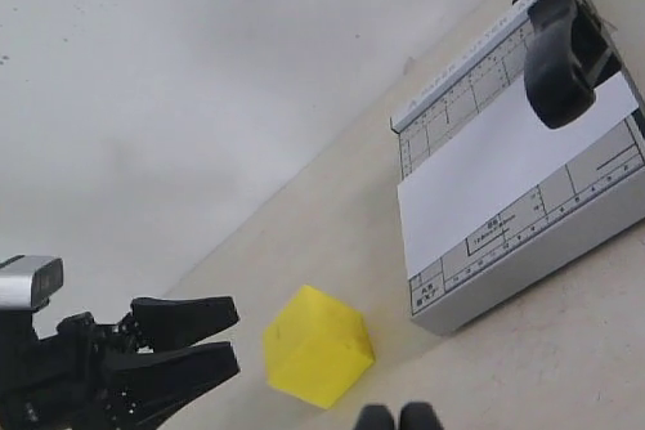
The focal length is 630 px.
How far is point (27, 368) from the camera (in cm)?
38.7
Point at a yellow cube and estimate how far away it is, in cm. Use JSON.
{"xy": [317, 341], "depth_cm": 46.8}
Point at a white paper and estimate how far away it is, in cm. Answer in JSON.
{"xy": [506, 151], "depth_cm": 42.3}
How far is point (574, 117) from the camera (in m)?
0.21
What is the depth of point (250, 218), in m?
0.85
